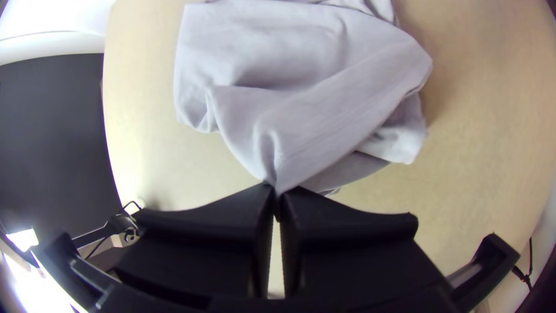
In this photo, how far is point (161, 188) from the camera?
1.254 ft

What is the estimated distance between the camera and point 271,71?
8.03 inches

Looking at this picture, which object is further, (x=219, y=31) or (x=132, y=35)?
(x=132, y=35)

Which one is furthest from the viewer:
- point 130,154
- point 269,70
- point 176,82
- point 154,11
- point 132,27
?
point 130,154

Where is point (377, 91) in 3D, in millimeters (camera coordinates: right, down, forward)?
(75, -30, 133)

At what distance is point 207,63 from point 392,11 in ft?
0.736

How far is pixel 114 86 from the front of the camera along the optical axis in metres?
0.407

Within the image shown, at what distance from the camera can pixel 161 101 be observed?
322 millimetres

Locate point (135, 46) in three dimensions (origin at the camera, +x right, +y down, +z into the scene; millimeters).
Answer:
(-324, -196, 338)

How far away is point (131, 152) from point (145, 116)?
0.144 m

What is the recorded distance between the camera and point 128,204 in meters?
0.513

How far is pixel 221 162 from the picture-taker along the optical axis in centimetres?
28.9

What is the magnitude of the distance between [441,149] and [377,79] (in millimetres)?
128

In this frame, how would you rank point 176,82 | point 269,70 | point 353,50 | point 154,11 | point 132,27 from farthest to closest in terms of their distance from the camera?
point 132,27
point 154,11
point 176,82
point 269,70
point 353,50

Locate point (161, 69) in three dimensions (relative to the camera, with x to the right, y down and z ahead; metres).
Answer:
(-0.210, -0.115, 0.308)

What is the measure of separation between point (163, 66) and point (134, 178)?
340mm

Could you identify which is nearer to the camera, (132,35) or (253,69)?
(253,69)

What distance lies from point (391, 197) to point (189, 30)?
1.113ft

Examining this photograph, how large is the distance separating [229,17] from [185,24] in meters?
0.075

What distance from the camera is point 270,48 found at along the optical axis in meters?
0.198

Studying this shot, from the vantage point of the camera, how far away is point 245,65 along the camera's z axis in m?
0.212

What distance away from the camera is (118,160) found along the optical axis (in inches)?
18.74
